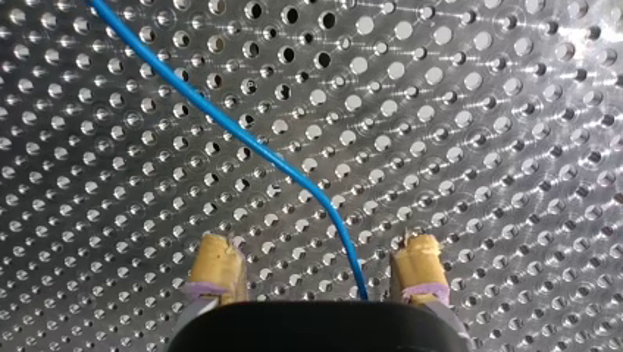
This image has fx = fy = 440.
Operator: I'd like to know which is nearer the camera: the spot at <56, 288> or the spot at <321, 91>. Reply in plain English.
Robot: Should be the spot at <321, 91>.
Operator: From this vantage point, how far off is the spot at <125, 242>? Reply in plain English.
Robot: Roughly 298 millimeters from the viewpoint.
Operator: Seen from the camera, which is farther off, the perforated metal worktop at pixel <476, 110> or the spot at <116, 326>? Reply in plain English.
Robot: Probably the spot at <116, 326>.
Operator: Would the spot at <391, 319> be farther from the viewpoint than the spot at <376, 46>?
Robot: No
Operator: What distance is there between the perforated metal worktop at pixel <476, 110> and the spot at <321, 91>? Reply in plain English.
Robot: I'd say 83 millimeters.
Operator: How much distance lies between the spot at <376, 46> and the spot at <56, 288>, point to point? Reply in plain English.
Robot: Roughly 277 millimeters in a straight line.
